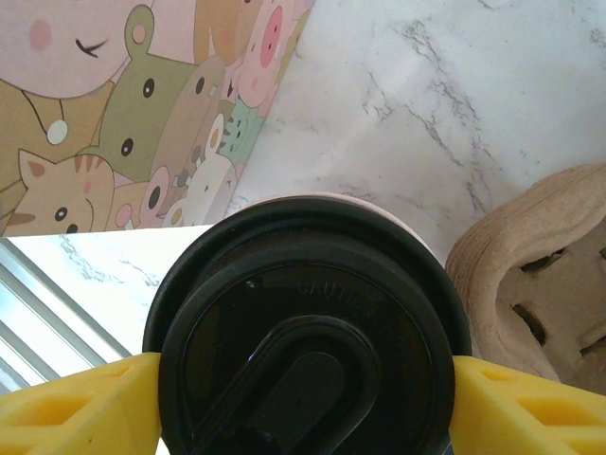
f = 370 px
Should the photographer's focus distance for the brown pulp carrier @ 540,275 be set farther or nearer compared with that for the round black lid @ 303,332?
Answer: Farther.
Which side should I shove the white paper bag @ 141,114 from, right or left, so it slides out of the frame across the closer side edge?
Answer: Right.
Which side of the round black lid @ 303,332 is the brown pulp carrier @ 540,275 not on, right or left?
Answer: Left.
To centre the brown pulp carrier @ 540,275 in the photo, should the camera be panned right or left?
Answer: Right.
Is it false that the white paper bag @ 141,114 sits right of the photo's centre?
Answer: Yes.
